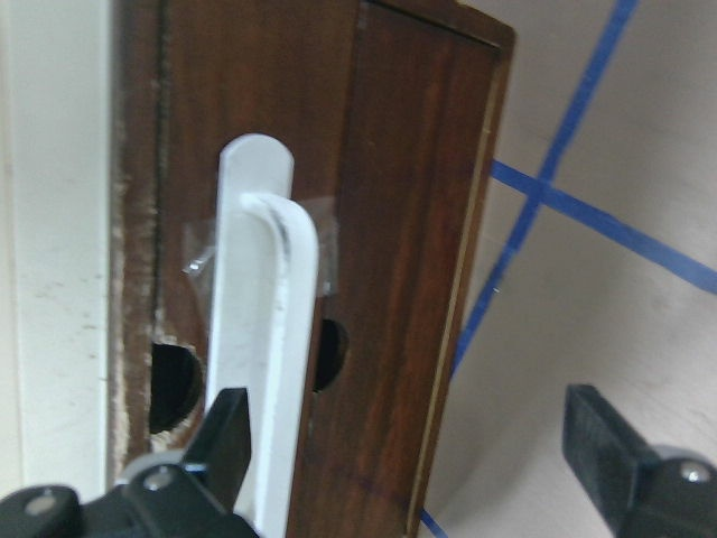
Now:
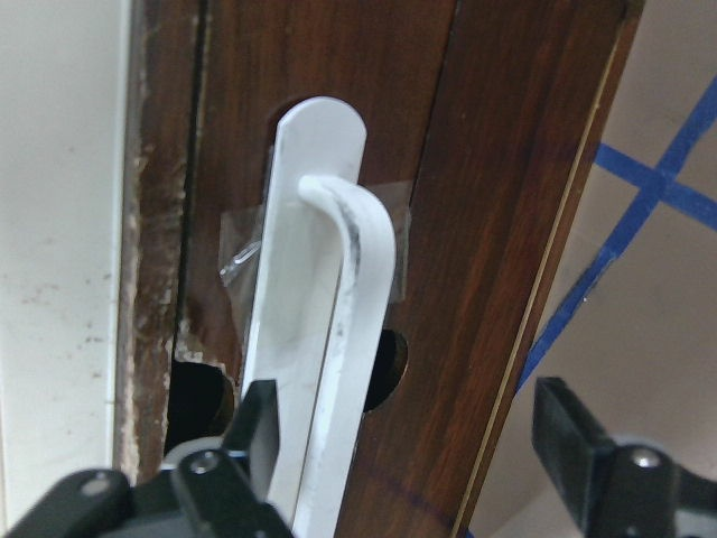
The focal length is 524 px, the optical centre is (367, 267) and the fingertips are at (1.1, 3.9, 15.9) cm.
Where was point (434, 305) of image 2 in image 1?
[367, 299]
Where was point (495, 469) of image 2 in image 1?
[440, 448]
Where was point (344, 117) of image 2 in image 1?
[273, 148]
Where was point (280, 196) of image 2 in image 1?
[229, 210]
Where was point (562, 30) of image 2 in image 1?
[447, 74]
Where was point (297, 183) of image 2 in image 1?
[240, 198]
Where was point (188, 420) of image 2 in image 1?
[168, 393]
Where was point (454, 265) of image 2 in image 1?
[380, 264]
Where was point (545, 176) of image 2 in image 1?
[449, 189]
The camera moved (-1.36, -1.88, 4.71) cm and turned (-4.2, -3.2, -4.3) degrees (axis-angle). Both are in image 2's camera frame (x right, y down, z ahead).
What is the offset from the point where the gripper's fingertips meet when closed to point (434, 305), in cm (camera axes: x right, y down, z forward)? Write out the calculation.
Same point in image 1: (367, 299)
Lens distortion: small
Without the rotation = (367, 299) rotated by (4.2, 3.2, 4.3) degrees = (395, 262)
Parallax in y = 262 - 305 = -43 px
Pixels from centre = 262 - 267 = -5 px
Depth = (focal length · move down - pixels from centre · move ahead) / parallax = (524 · (-1.88) - (-5) · 4.71) / (-43) = (-985.12 - (-23.55)) / (-43) = -961.57 / (-43) = 22.4 cm
Right of the camera = (x - centre x) · depth / focal length = (434 - 367) · 22.4 / 524 = 2.9 cm
Down from the camera = (y - centre y) · depth / focal length = (305 - 267) · 22.4 / 524 = 1.6 cm
From the fingertips = (right, down, depth) - fingertips = (2.9, 1.6, 22.4) - (1.1, 3.9, 15.9) = (1.8, -2.3, 6.5) cm
Would closing now pinch that exact spot? no
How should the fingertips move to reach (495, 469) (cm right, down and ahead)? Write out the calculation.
Same point in image 1: (440, 448)
Lens distortion: small
Without the rotation = (440, 448) rotated by (4.2, 3.2, 4.3) degrees = (456, 413)
Parallax in y = 413 - 469 = -56 px
Pixels from centre = 413 - 267 = 146 px
Depth = (focal length · move down - pixels from centre · move ahead) / parallax = (524 · (-1.88) - 146 · 4.71) / (-56) = (-985.12 - 687.66) / (-56) = -1672.78 / (-56) = 29.9 cm
Right of the camera = (x - centre x) · depth / focal length = (495 - 367) · 29.9 / 524 = 7.3 cm
Down from the camera = (y - centre y) · depth / focal length = (469 - 267) · 29.9 / 524 = 11.5 cm
From the fingertips = (right, down, depth) - fingertips = (7.3, 11.5, 29.9) - (1.1, 3.9, 15.9) = (6.2, 7.6, 14.0) cm
Would closing now pinch that exact spot? no
